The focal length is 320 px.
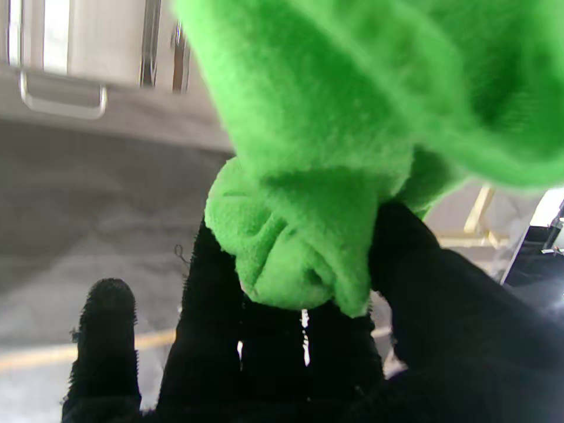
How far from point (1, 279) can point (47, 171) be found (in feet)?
0.481

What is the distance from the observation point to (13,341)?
0.395m

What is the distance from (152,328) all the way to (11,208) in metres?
0.260

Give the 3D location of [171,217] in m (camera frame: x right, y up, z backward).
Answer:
(-0.160, -0.009, -0.455)

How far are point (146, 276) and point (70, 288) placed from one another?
9.7cm

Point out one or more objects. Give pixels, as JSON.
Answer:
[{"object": "towel", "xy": [305, 235]}]

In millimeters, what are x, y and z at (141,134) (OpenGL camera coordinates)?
(-180, 99, -403)

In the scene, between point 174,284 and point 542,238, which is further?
point 542,238

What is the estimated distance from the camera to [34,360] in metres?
0.416

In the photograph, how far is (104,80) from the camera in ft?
1.217

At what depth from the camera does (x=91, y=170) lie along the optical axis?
15.30 inches

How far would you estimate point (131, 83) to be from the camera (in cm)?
38.3

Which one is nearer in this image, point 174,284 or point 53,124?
point 53,124

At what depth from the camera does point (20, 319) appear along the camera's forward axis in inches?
15.50

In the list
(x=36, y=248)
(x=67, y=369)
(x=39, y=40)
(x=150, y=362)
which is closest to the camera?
(x=39, y=40)

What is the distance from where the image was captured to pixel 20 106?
342mm

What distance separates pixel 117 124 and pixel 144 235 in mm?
152

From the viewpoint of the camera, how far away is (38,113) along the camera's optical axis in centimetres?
35.0
